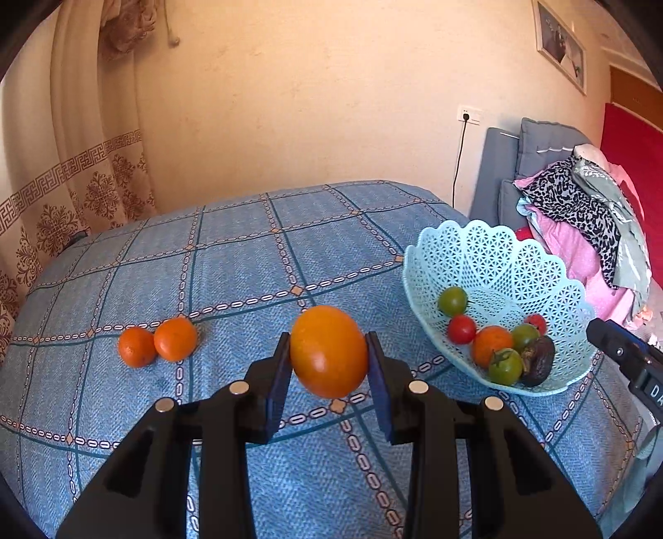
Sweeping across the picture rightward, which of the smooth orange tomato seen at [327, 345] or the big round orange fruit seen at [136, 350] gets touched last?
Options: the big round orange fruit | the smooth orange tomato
the smooth orange tomato
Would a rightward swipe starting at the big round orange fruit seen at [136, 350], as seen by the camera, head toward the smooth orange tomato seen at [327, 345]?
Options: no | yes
yes
